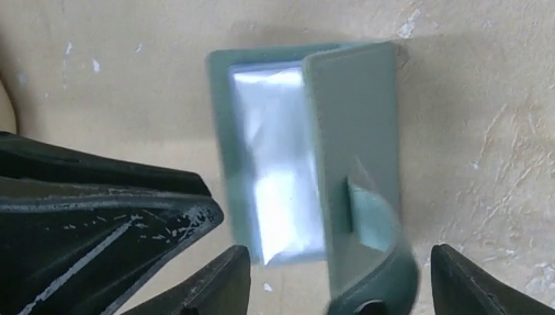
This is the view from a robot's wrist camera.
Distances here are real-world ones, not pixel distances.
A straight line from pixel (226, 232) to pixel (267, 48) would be 0.110 m long.
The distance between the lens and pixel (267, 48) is 0.237 m.
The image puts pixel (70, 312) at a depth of 0.177 m.
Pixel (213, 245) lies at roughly 0.295 m from the camera.
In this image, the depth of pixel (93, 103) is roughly 0.311 m.
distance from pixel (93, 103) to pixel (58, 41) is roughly 0.041 m
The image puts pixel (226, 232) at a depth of 0.286 m.
